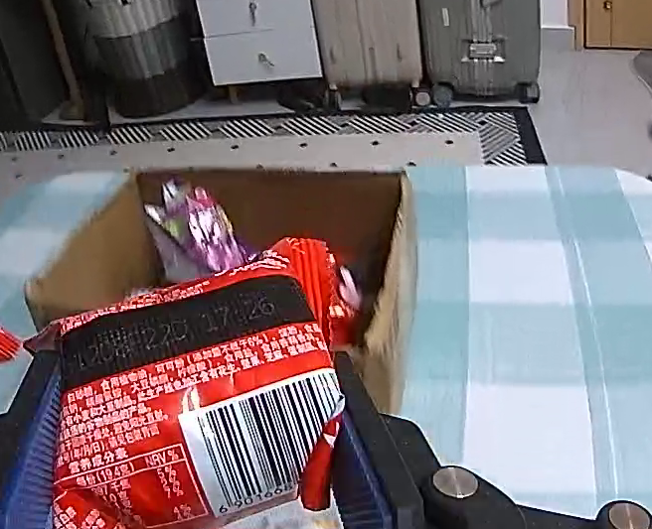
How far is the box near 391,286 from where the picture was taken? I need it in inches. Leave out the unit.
13.1
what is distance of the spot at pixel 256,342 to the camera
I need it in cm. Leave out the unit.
11.4
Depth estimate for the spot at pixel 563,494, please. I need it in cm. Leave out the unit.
33.3
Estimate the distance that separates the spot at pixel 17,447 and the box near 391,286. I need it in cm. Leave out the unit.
26.5
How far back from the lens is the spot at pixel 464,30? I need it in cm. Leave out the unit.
188.0
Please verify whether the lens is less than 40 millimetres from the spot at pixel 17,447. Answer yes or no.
no
